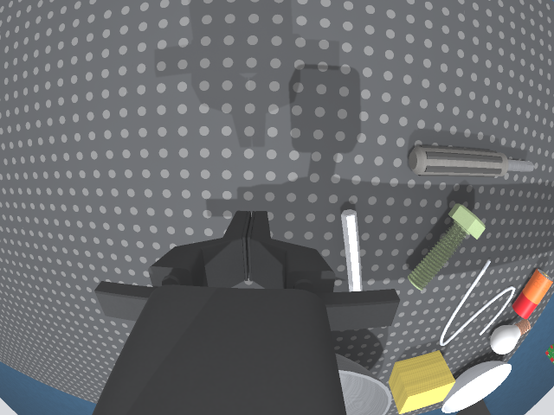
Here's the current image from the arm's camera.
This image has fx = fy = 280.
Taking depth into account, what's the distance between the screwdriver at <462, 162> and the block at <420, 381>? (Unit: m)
0.210 meters
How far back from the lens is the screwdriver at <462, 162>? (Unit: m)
0.140 meters
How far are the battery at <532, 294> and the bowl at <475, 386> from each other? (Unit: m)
0.198 meters
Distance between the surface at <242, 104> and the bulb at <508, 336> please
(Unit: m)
0.343 meters
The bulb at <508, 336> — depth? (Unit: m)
0.207 meters
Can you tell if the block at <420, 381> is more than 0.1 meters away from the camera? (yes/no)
yes
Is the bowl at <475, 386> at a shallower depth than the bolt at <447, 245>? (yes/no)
no
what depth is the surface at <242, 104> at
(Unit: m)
0.143 meters
